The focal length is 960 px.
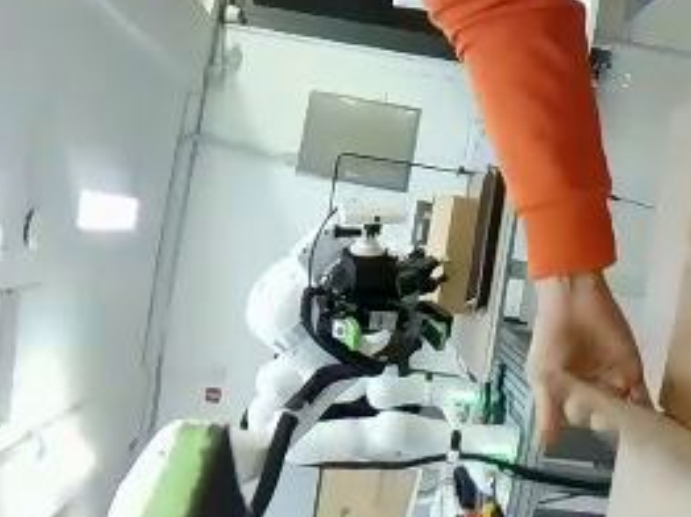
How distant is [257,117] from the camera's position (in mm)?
5618

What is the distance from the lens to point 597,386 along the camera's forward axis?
0.769 meters

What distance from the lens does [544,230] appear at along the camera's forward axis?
786 mm

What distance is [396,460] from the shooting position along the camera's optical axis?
94.26 inches

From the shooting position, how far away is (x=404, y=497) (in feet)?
10.338

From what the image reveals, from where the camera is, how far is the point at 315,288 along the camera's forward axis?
1.020 m

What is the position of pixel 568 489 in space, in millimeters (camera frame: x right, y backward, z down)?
(582, -2456, 625)

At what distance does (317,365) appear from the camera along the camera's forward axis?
109.4 centimetres

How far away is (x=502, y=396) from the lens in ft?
9.022

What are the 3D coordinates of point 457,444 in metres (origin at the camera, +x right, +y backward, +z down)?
(0.279, -2.398, 0.477)

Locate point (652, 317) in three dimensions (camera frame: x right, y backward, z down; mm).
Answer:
(375, -1129, 77)

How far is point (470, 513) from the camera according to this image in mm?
2547
